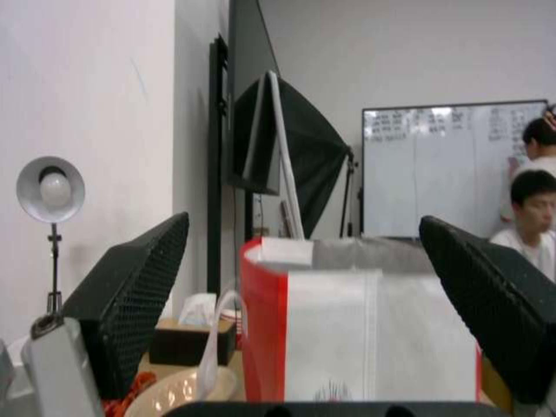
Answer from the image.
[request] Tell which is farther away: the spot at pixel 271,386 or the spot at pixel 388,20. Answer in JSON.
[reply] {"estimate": "spot at pixel 388,20"}
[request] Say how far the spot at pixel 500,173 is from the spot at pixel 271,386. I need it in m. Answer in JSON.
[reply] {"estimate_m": 2.79}
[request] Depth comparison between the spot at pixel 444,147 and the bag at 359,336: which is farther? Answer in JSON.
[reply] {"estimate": "spot at pixel 444,147"}
